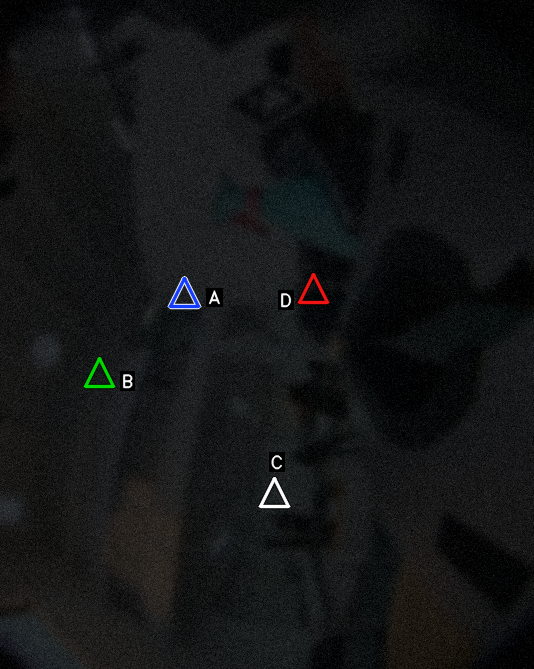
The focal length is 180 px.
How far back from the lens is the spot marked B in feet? 8.3 ft
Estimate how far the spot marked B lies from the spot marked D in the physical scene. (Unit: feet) 13.1 ft
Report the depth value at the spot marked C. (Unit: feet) 15.0 ft
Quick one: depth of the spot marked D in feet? 6.6 ft
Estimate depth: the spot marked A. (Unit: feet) 9.4 ft
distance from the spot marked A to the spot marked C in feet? 21.0 ft
